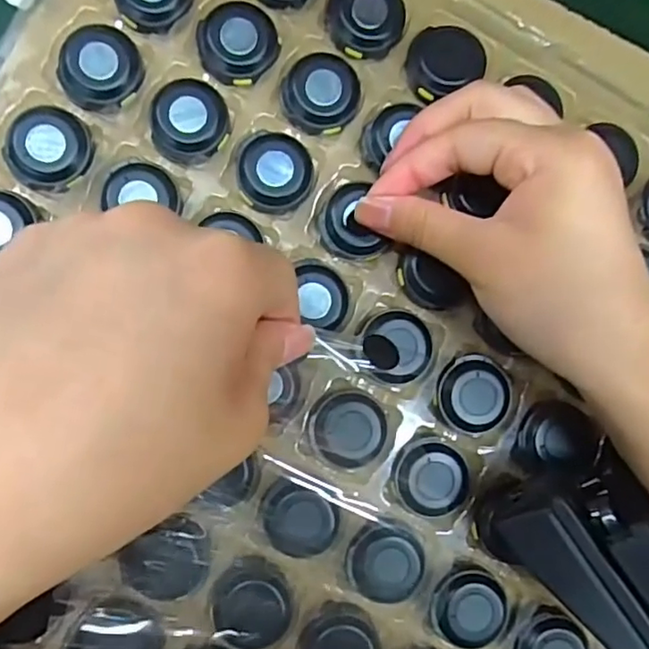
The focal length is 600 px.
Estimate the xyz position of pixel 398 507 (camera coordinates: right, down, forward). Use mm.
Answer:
(28, 69, 227)

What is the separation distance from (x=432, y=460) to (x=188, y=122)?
157mm

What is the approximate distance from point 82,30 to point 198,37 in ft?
0.139

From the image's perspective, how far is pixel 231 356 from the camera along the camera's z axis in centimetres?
13.0

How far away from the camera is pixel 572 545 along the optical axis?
191 mm

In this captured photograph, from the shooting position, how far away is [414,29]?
0.239 meters

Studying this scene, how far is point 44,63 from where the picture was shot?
0.221m

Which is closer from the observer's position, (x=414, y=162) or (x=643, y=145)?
(x=414, y=162)

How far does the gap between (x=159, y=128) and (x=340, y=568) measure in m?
0.178

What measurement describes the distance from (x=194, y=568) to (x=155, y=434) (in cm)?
12.1

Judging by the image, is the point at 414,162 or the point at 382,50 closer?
the point at 414,162

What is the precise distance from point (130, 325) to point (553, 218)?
12.7 cm

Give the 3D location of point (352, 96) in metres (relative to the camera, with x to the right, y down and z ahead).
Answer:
(0.011, -0.088, 0.233)

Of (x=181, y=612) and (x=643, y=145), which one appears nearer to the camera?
(x=181, y=612)

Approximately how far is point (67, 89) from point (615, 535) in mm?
242

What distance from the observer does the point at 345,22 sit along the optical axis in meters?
0.235

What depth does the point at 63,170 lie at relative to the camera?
222 mm

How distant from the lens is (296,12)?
0.236 meters

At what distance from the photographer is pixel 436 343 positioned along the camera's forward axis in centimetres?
23.3

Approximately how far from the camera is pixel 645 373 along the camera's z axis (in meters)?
0.183

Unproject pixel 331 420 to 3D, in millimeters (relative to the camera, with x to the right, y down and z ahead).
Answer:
(3, 36, 226)
